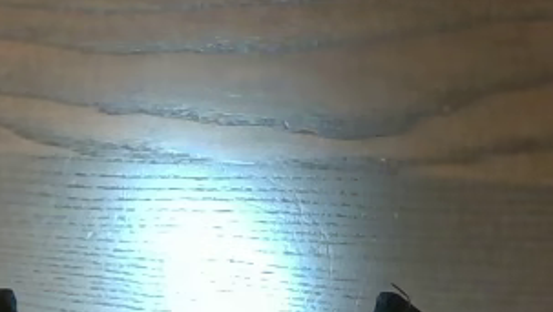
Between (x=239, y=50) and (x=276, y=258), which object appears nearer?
(x=239, y=50)

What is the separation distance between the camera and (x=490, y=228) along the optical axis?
24.5cm

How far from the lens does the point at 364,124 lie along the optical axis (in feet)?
0.775

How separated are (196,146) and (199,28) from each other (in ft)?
0.164

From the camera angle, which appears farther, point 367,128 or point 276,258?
point 276,258

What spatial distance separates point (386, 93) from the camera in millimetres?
231

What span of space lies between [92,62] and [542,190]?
183 millimetres

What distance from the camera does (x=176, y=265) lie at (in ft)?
0.881

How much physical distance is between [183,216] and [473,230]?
11.8 centimetres

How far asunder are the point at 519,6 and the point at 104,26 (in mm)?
155

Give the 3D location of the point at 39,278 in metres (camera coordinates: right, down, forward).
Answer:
(-0.116, 0.060, 0.281)

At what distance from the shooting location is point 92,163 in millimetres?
256

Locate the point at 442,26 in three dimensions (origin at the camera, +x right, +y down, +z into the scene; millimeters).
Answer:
(59, -47, 220)

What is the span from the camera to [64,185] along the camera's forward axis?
0.859ft

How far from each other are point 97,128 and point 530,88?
170 mm

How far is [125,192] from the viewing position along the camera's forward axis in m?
0.259

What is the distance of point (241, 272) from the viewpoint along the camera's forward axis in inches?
10.46

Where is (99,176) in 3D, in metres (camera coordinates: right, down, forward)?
(-0.079, 0.009, 0.258)

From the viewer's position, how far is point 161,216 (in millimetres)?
261

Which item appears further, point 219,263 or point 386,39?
point 219,263

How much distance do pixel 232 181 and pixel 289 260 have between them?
0.042 metres
